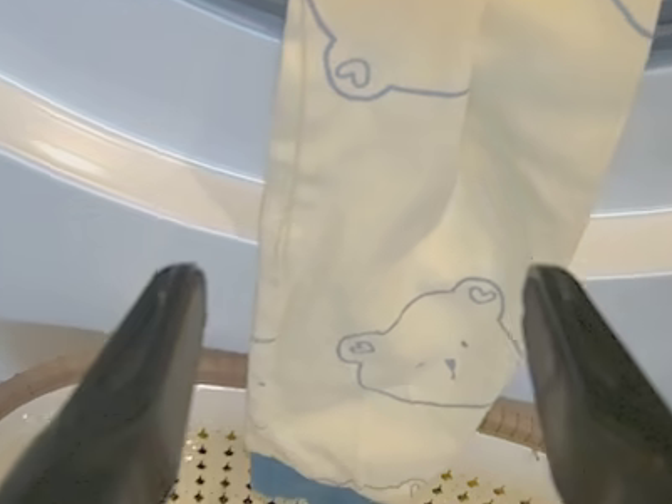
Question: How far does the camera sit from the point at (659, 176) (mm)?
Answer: Roughly 257 mm.

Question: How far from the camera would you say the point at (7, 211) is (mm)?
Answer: Roughly 289 mm.

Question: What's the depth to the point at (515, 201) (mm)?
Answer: Roughly 257 mm.

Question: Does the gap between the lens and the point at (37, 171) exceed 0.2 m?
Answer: Yes.

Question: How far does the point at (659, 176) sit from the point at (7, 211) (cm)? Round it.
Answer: Roughly 22 cm.

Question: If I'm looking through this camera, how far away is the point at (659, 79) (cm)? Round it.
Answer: Roughly 23 cm.

